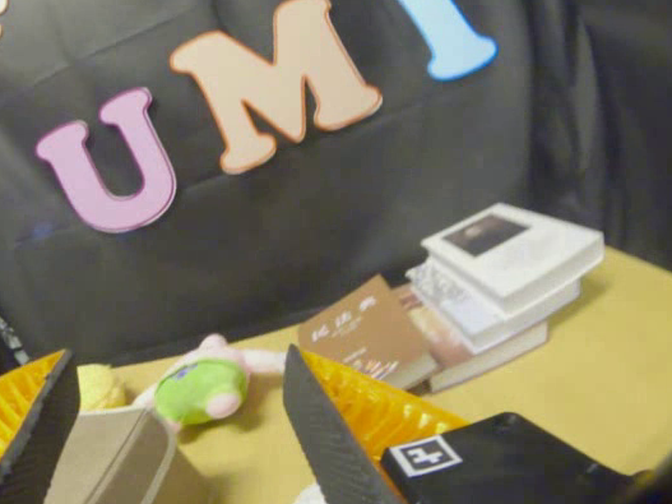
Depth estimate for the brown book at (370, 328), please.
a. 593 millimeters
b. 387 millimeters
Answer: a. 593 millimeters
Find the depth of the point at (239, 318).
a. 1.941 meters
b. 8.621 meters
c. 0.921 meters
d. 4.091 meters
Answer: c. 0.921 meters
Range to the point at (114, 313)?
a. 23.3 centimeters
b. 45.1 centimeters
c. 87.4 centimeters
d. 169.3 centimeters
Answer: c. 87.4 centimeters
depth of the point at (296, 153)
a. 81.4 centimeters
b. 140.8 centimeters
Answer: a. 81.4 centimeters
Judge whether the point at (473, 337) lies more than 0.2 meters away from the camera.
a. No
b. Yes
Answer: b. Yes
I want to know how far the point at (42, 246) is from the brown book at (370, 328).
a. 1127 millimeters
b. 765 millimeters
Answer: b. 765 millimeters
